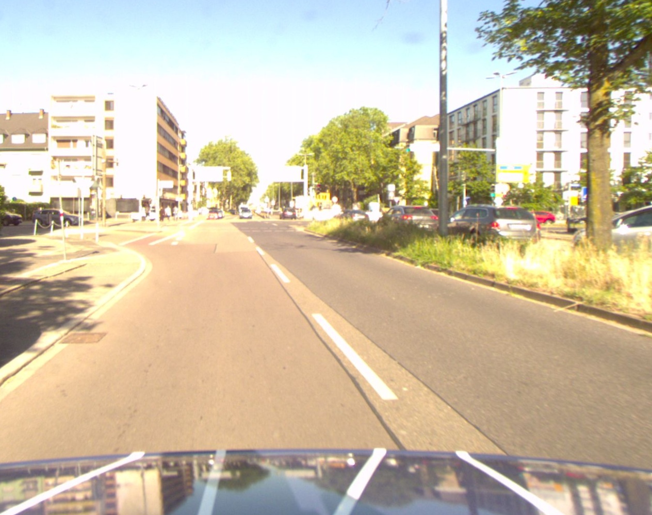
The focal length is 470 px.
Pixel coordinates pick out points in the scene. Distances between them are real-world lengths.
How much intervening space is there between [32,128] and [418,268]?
69.3 meters

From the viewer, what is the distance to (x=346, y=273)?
39.0 ft

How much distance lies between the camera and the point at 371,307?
8107 millimetres

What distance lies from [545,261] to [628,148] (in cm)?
7332

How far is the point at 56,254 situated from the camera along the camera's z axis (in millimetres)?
14540

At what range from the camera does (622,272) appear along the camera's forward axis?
792cm

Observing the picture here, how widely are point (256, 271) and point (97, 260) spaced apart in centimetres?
569

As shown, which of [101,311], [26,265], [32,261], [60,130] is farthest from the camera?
[60,130]

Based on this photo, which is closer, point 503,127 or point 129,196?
point 129,196

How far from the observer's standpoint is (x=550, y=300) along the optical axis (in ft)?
27.6

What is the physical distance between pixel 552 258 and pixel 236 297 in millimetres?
6071

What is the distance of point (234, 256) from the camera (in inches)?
617

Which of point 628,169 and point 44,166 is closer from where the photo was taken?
point 44,166

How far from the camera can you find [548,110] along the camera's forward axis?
71.2 meters

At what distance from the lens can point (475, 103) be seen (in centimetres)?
7840

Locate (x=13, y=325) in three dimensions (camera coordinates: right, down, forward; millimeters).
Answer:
(-4542, 1020, 6095)

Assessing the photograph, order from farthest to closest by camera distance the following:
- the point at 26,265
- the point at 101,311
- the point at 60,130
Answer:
1. the point at 60,130
2. the point at 26,265
3. the point at 101,311

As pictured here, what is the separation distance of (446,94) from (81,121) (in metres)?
61.2

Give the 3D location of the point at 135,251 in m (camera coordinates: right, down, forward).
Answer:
(-7.69, -0.19, 17.65)

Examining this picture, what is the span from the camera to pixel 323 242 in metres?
21.7

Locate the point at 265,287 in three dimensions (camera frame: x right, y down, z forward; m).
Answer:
(-1.38, 0.62, 9.95)

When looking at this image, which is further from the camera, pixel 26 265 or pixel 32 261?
pixel 32 261

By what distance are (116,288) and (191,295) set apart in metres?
1.86
